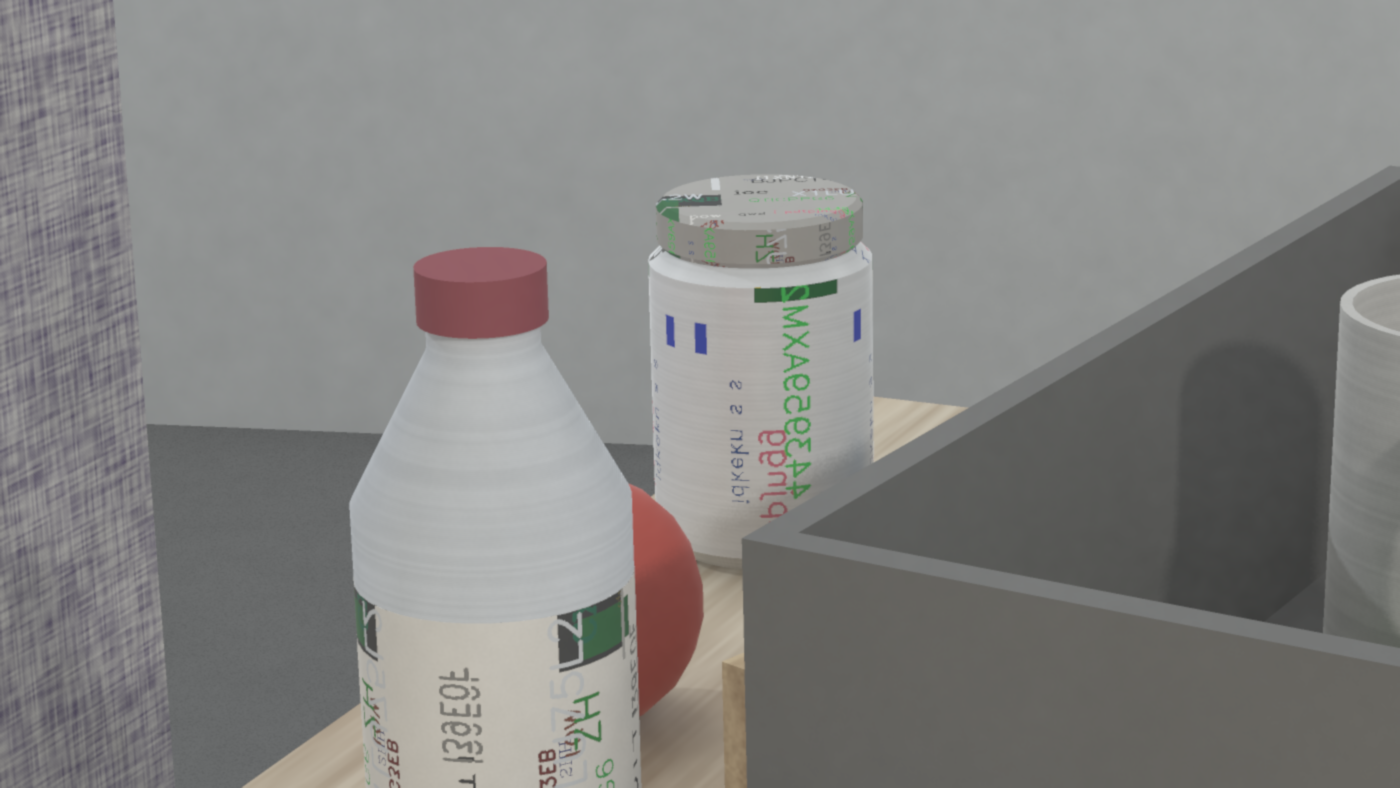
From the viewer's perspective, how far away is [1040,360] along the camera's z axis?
3.268 m

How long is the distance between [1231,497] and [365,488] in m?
0.322

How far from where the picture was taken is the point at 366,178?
131.97 inches

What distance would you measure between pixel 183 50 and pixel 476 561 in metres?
2.693

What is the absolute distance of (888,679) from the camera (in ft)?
2.418

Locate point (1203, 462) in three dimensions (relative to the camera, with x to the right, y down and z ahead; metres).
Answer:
(0.145, 0.020, 0.948)

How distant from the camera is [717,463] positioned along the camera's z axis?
3.458 feet

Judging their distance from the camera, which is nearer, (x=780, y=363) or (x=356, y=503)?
(x=356, y=503)

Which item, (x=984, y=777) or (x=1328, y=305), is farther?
(x=1328, y=305)

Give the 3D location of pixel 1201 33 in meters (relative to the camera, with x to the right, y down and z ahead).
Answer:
(0.478, -0.344, 3.138)

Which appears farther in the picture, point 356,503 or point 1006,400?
point 1006,400

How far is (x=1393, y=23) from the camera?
3100mm

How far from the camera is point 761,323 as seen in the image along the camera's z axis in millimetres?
1036

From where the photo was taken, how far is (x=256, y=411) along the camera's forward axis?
3.455 metres

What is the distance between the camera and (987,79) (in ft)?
10.476

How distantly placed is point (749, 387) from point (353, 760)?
0.629 ft

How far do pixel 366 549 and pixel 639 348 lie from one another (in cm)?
260.9

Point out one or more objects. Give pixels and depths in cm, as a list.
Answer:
- jar (757, 352): 103.9 cm
